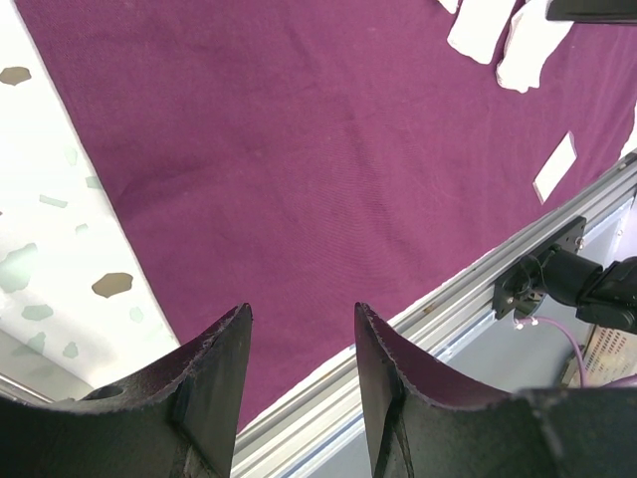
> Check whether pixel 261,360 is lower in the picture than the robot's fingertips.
yes
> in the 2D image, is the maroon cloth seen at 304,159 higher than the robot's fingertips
yes
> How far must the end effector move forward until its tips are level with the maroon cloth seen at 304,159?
11.3 cm
